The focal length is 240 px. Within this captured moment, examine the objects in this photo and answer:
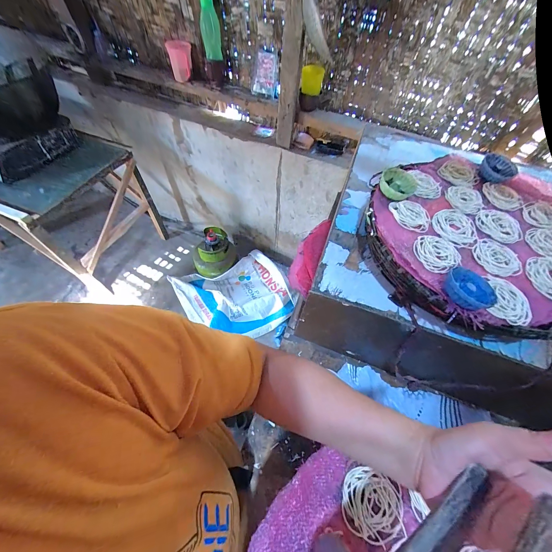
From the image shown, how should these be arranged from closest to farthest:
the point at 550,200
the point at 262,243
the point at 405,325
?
the point at 405,325, the point at 550,200, the point at 262,243

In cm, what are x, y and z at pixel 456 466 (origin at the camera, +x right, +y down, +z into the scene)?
(15.0, 15.9, 20.2)

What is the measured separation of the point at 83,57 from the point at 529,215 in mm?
1773

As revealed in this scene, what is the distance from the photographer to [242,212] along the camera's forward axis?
140.8 cm

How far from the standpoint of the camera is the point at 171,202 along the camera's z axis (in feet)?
5.27

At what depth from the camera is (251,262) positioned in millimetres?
1480

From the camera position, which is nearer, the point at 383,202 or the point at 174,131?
the point at 383,202

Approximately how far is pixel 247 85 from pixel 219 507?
122.8 cm

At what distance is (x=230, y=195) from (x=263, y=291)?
1.910 feet

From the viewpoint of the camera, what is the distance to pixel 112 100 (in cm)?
112.5

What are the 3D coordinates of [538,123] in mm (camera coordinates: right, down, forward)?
(795, -462, 737)

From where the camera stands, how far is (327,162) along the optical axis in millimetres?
972

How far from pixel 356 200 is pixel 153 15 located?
1.11 meters

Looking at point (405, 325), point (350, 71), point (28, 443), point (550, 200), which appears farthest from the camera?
point (350, 71)

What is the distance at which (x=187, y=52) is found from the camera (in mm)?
926

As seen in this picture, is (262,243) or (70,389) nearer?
(70,389)

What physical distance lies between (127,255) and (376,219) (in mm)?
1790

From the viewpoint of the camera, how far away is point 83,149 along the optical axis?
1.10m

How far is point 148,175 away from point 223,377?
1606 millimetres

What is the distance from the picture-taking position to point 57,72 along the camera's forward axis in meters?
1.23

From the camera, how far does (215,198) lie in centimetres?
141.4

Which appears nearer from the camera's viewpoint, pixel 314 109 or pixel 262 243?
pixel 314 109

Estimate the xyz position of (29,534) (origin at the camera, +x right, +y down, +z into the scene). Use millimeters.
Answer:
(-124, 130, 123)
